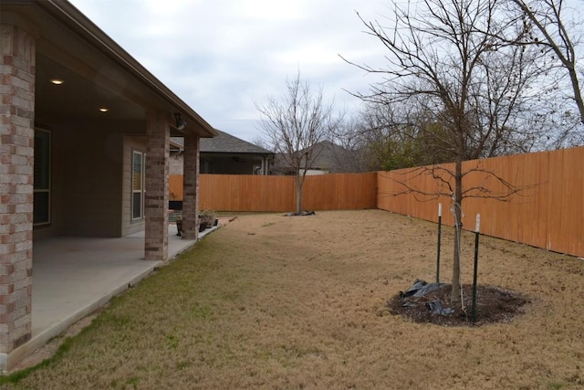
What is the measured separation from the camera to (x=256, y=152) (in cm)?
2675

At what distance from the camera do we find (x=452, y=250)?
9391 mm

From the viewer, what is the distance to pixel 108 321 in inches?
183

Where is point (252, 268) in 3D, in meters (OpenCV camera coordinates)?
(-0.69, 1.26, 7.93)

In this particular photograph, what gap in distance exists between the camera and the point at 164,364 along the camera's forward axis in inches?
145

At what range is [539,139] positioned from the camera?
1468cm

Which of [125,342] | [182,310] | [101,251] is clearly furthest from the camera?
[101,251]

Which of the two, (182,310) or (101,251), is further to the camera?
(101,251)

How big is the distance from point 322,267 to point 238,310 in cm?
325

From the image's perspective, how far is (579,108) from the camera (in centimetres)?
1179

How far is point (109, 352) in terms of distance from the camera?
388 cm

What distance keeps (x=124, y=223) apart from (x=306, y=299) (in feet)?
21.3

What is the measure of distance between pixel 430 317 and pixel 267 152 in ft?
74.6

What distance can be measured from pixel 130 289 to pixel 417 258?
17.2 ft

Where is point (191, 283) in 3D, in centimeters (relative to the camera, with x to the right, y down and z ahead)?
(-143, 126, 650)

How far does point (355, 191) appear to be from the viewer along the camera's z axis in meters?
23.2

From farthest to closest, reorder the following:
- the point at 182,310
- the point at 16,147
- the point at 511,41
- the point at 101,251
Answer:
1. the point at 101,251
2. the point at 511,41
3. the point at 182,310
4. the point at 16,147

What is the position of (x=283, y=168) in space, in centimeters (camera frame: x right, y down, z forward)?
(-60, -182, 3156)

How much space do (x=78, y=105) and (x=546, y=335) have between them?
8005 millimetres

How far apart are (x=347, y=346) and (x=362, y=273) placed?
11.6 ft

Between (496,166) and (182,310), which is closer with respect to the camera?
(182,310)

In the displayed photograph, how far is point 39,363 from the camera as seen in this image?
3.55 metres

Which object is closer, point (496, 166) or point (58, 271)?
point (58, 271)
